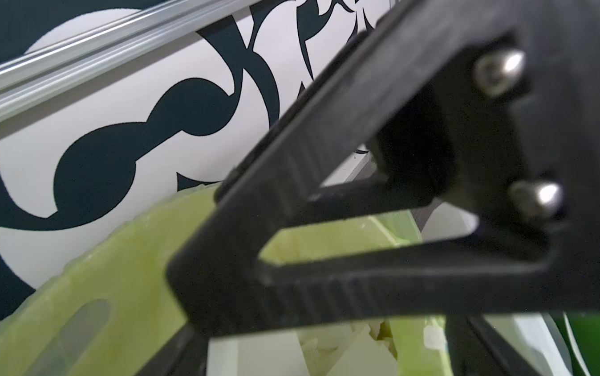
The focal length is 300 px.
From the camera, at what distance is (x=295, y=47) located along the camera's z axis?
19.19 inches

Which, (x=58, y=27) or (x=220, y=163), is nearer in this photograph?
(x=58, y=27)

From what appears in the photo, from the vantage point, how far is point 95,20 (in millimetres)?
284

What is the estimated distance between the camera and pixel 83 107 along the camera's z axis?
0.305m

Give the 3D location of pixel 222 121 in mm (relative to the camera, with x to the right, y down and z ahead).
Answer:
(-108, -90, 427)

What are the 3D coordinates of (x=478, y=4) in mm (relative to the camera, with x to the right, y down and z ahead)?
(27, -26, 40)

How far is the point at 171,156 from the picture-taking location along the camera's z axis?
0.388 m

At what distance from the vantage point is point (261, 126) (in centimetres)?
48.4

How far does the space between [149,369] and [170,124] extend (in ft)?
1.110

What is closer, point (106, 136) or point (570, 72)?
point (570, 72)

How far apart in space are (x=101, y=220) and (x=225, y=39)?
9.76 inches

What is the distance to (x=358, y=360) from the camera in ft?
0.762

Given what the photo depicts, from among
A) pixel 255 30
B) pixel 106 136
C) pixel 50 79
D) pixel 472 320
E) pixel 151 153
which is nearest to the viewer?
pixel 472 320

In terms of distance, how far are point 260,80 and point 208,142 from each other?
0.395 ft

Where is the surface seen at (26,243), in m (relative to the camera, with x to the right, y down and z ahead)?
(-0.248, 0.044, 0.307)

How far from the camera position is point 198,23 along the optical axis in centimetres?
33.2

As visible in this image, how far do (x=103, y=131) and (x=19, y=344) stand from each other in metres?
0.182

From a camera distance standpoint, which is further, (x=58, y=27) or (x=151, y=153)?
(x=151, y=153)

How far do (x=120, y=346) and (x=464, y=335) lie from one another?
278mm

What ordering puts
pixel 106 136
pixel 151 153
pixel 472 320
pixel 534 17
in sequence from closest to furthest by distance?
pixel 534 17 → pixel 472 320 → pixel 106 136 → pixel 151 153

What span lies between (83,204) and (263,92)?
262mm

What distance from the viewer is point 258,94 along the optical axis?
46.0 centimetres

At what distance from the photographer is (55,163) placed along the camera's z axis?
303mm
